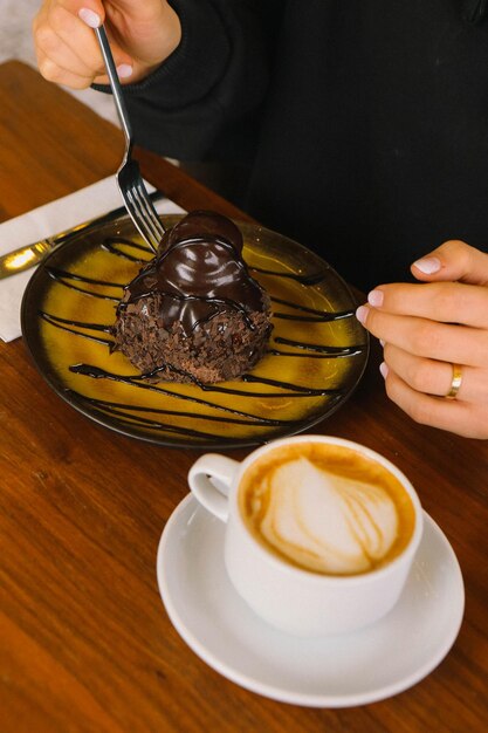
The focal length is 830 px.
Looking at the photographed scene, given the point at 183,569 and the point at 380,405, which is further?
the point at 380,405

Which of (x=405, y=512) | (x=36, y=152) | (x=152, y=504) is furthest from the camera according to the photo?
(x=36, y=152)

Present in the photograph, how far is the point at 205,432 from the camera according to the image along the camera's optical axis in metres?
0.77

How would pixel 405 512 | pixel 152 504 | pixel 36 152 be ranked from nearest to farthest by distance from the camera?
pixel 405 512
pixel 152 504
pixel 36 152

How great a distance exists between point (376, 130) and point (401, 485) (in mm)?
729

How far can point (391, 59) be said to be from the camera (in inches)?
44.7

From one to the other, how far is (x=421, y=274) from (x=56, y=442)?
377 millimetres

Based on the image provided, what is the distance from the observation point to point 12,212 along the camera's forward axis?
3.47 ft

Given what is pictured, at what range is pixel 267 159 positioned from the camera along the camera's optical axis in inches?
52.9

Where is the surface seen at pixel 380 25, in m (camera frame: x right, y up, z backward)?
(0.19, 0.47, -1.13)

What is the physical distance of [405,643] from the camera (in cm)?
60

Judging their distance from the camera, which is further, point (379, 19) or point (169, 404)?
point (379, 19)

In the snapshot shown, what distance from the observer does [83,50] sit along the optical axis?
95cm

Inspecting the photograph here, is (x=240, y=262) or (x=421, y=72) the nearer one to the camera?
(x=240, y=262)

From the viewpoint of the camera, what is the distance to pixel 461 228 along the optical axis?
115cm

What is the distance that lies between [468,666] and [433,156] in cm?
73

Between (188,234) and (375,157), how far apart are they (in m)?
0.48

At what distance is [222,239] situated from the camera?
33.1 inches

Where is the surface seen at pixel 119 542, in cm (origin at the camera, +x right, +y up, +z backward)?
(-10, -15, -69)

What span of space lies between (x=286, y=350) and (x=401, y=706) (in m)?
0.40

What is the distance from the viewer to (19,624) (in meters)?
0.62

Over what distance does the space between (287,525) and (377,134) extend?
0.78 metres

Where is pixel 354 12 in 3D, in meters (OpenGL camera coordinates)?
(0.16, 0.50, -1.17)
